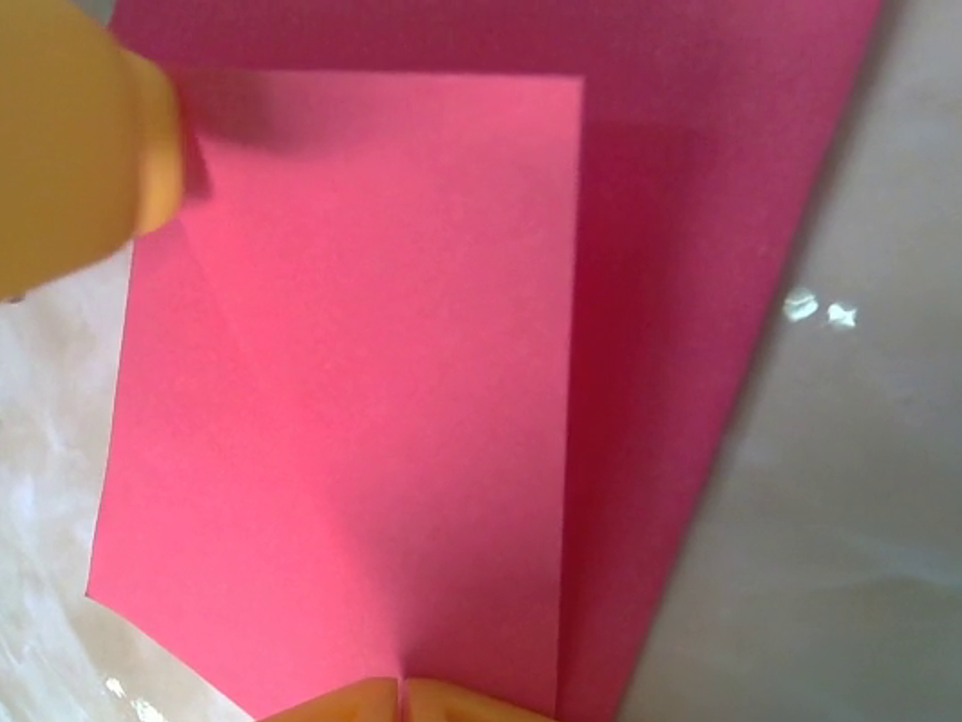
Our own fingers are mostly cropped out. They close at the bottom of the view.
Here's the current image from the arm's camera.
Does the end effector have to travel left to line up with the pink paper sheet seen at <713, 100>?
No
